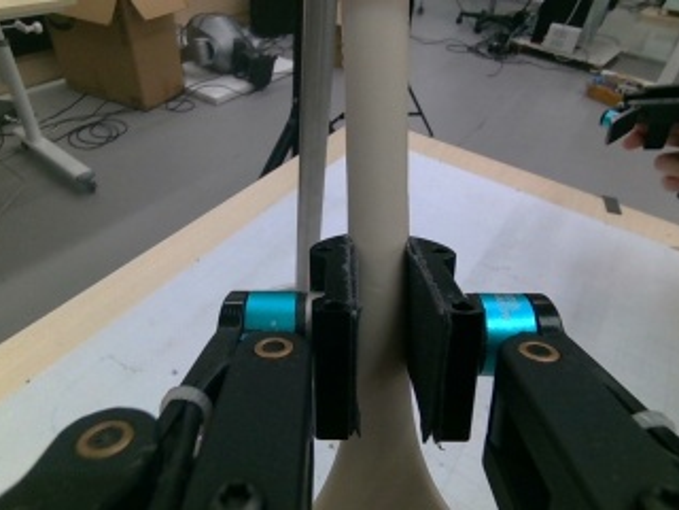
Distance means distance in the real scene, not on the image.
<question>Say how far point (221, 147) is from point (571, 313). Tell me briefly.</question>
<answer>Estimated: 5.7 feet.</answer>
<question>What distance separates point (221, 147) from the camera? Tell me briefly.</question>
<answer>6.5 feet, roughly.</answer>
<question>Which one is less deep in the scene, point (60, 236) or point (115, 120)? Tell me briefly.</question>
<answer>Looks like point (60, 236).</answer>
